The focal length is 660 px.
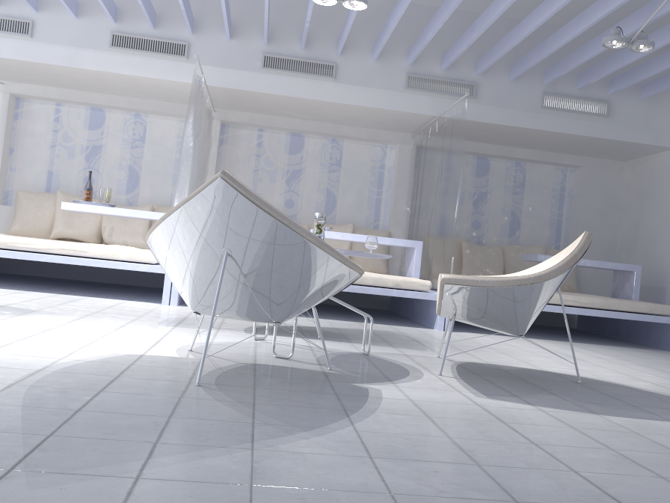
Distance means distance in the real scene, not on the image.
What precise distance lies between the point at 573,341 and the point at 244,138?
409cm

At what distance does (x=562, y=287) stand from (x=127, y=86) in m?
5.16

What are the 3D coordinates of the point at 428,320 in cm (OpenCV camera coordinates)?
(81, 60, 573)

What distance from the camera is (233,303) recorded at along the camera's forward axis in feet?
8.40

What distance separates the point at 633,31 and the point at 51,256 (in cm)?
476

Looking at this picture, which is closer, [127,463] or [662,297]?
[127,463]

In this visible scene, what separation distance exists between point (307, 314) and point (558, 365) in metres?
2.35

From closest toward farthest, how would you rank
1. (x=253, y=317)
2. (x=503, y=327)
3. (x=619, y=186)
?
(x=253, y=317)
(x=503, y=327)
(x=619, y=186)

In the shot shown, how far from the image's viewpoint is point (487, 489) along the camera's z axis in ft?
4.90

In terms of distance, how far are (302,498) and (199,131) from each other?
4.64 meters

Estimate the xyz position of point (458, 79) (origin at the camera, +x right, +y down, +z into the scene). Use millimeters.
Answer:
(1215, -1694, 6506)

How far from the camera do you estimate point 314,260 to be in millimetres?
2472

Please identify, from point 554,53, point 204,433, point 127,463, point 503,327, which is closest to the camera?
point 127,463

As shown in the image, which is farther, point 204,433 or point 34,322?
point 34,322

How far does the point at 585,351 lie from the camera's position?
16.3ft

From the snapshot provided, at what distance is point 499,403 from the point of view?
99.7 inches

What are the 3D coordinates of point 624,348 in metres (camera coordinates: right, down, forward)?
(2.45, 0.82, 5.60)

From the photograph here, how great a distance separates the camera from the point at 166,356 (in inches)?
111

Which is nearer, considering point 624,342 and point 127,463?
point 127,463

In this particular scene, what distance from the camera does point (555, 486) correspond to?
5.13ft

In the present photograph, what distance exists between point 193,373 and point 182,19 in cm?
463

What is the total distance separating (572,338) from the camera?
6061 millimetres

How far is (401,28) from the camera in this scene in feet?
21.1
